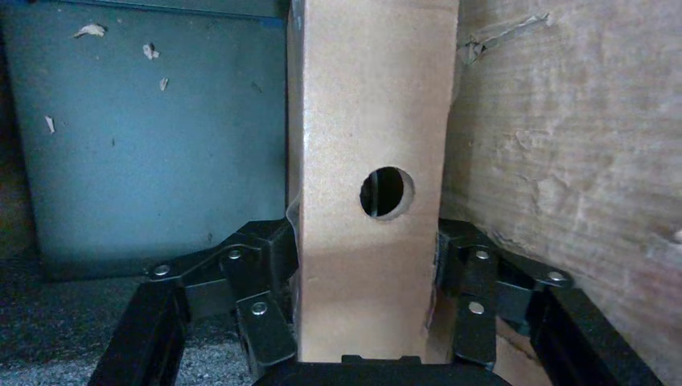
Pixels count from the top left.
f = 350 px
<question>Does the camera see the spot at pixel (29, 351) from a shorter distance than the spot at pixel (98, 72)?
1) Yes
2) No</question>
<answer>1) Yes</answer>
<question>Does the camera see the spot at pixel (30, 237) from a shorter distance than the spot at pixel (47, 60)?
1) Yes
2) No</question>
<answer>2) No</answer>
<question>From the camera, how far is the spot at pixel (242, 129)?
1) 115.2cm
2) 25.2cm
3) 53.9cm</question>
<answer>2) 25.2cm</answer>
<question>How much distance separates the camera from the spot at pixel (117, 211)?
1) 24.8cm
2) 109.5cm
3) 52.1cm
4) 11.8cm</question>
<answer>1) 24.8cm</answer>
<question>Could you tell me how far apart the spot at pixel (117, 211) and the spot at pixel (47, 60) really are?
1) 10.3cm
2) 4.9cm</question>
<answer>1) 10.3cm</answer>
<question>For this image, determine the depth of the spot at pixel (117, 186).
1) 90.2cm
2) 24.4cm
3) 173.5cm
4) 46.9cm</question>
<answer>2) 24.4cm</answer>
